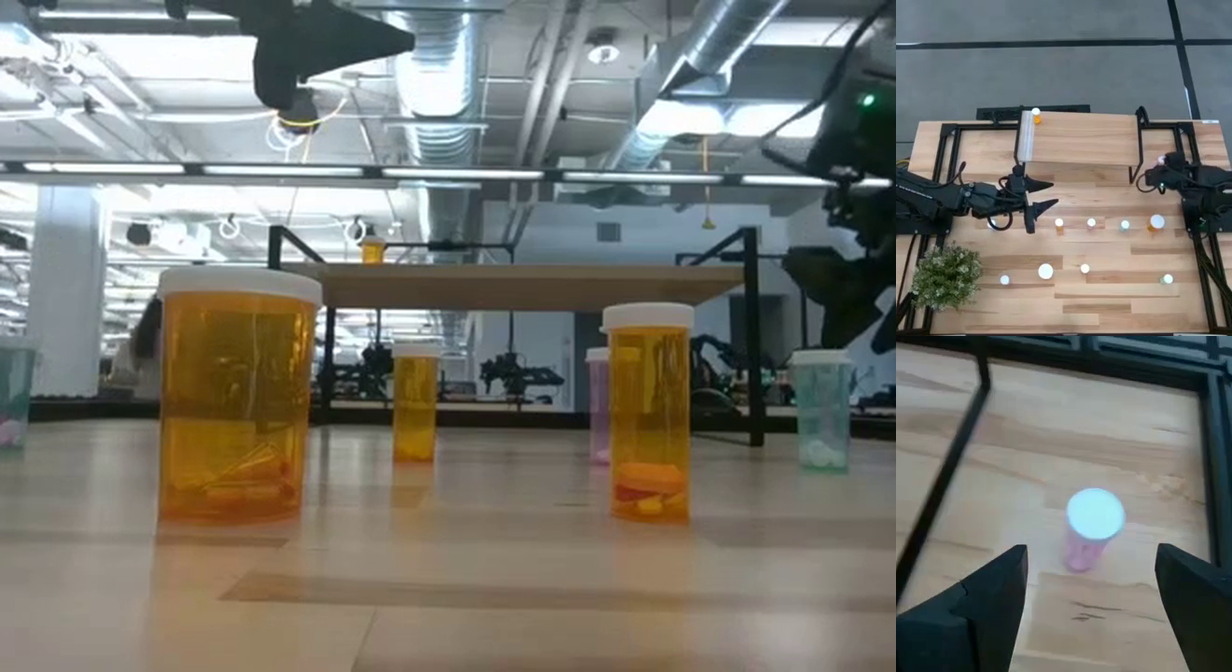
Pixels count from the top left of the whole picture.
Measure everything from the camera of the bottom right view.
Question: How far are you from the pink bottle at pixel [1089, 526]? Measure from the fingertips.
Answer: 2.6cm

